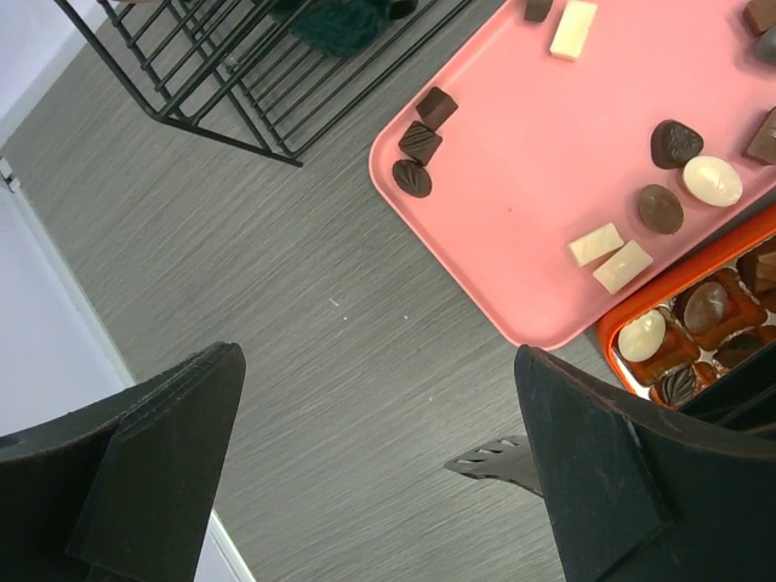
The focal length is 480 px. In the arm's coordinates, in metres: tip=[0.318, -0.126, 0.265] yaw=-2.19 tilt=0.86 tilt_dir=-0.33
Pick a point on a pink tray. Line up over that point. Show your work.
Pink tray: at (542, 160)
Going straight down, the gripper lands at: (475, 297)
Offset right in the picture ~ 0.048 m
Offset up in the picture ~ 0.104 m
Picture right, in the arm's axes = (cos(yaw), sin(yaw)) = (cos(-2.19), sin(-2.19)) = (-0.580, -0.814)
Picture up, in the arm's axes = (-sin(yaw), cos(yaw)) = (0.814, -0.580)
Move = offset right * picture right + offset up * picture up = 0.048 * (-0.580, -0.814) + 0.104 * (0.814, -0.580) = (0.057, -0.099) m
Goal = tip + move = (0.318, -0.126) + (0.057, -0.099) = (0.375, -0.225) m
Distance to move = sqrt(0.057**2 + (-0.099)**2) = 0.114 m
Already lined up (within 0.02 m)? 0.114 >= 0.02, so no
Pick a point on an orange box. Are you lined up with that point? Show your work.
Orange box: at (758, 229)
Going straight down, the gripper lands at: (475, 297)
Offset right in the picture ~ 0.176 m
Offset up in the picture ~ 0.048 m
Picture right, in the arm's axes = (cos(yaw), sin(yaw)) = (cos(-2.19), sin(-2.19)) = (-0.580, -0.814)
Picture up, in the arm's axes = (-sin(yaw), cos(yaw)) = (0.814, -0.580)
Move = offset right * picture right + offset up * picture up = 0.176 * (-0.580, -0.814) + 0.048 * (0.814, -0.580) = (-0.063, -0.171) m
Goal = tip + move = (0.318, -0.126) + (-0.063, -0.171) = (0.255, -0.297) m
Distance to move = sqrt((-0.063)**2 + (-0.171)**2) = 0.182 m
Lined up (within 0.02 m)? 0.182 >= 0.02, so no
